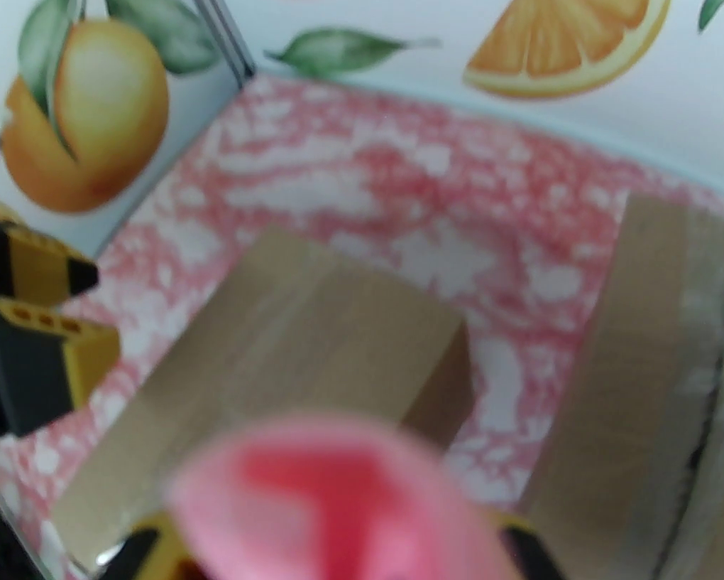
I'd like the distance from the camera to point x=34, y=197. A rough figure will do. Answer: 509 mm.
I'd like the distance from the camera to point x=387, y=416. A rough figure will do. Answer: 200 mm.
I'd like the distance from the camera to point x=32, y=428. A rough figure will do. Answer: 157 mm.
I'd like the distance from the camera to point x=350, y=227. A rough figure will do. Answer: 468 mm.
I'd like the distance from the camera to point x=102, y=213. A rough figure will do. Answer: 618 mm.
